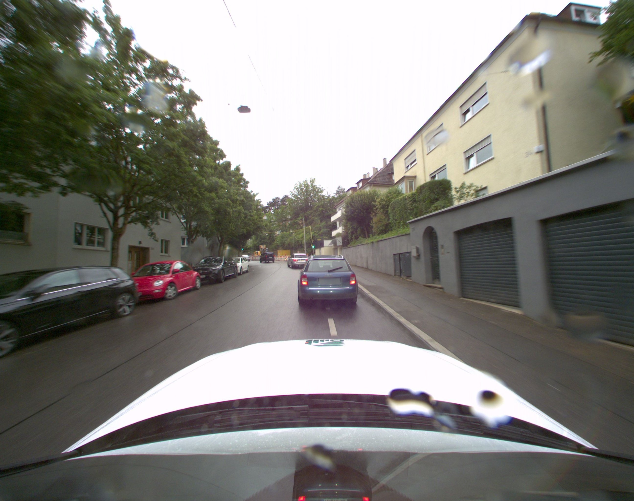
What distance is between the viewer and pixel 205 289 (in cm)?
1129

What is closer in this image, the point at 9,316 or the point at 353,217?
the point at 9,316

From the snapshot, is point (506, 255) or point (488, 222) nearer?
point (506, 255)

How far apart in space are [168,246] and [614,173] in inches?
949

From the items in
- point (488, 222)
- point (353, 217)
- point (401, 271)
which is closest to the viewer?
point (488, 222)

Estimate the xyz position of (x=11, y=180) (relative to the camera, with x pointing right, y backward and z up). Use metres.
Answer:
(-8.75, -6.68, 1.90)

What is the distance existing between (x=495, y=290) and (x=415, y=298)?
6.52 ft

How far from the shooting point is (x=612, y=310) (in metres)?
3.54

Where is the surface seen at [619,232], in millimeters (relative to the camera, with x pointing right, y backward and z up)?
(4277, -3400, 240)

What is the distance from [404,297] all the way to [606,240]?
431 centimetres

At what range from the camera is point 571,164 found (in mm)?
3823

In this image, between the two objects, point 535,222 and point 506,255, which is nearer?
point 535,222

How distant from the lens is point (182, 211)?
15.1 metres

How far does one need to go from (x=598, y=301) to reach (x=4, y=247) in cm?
1746

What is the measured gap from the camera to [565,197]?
13.1 feet

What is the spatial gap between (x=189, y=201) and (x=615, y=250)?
18.6 m

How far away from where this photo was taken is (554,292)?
14.2 ft

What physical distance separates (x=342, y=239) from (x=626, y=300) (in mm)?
22627

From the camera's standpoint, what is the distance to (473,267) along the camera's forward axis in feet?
22.0

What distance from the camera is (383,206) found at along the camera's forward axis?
1794 cm

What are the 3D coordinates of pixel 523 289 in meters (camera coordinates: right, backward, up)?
(4.17, -4.89, -0.81)

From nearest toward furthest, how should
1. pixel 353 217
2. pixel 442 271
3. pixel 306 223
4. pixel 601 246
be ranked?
pixel 601 246
pixel 442 271
pixel 353 217
pixel 306 223

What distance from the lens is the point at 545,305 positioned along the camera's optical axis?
4433mm
